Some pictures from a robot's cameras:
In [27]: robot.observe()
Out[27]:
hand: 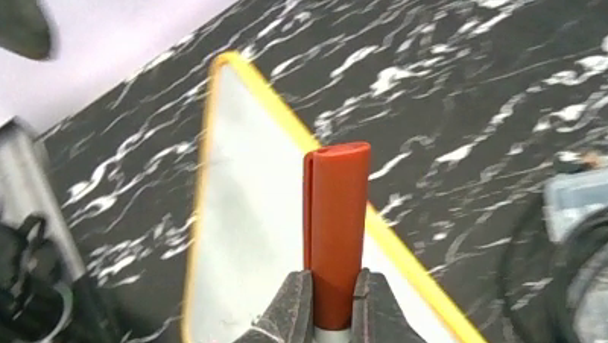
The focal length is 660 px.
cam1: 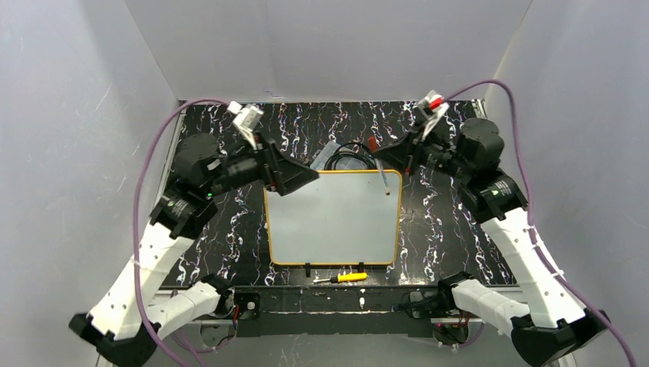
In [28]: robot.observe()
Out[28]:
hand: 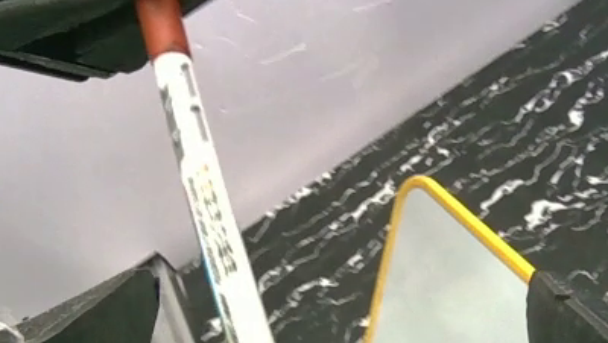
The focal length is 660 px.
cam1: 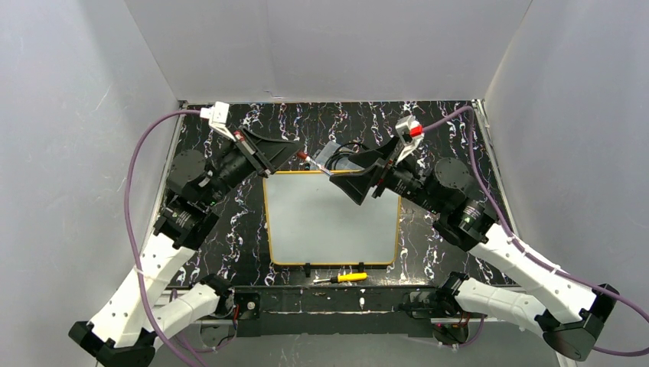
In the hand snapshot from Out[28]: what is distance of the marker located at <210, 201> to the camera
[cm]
16.5
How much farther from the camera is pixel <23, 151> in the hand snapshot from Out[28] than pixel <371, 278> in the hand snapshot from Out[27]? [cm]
60.2
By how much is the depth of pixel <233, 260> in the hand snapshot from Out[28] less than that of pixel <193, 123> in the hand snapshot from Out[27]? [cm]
58.3
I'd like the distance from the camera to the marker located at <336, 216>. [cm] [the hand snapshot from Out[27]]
13.5
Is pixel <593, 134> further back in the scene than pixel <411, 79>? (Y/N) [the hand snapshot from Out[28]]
N
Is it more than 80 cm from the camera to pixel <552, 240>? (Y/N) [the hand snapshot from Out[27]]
N
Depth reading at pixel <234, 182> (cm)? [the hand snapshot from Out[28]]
84.6
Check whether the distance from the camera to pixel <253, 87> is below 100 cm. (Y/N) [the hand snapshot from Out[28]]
Y
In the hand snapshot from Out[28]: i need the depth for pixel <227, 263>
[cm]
16.0
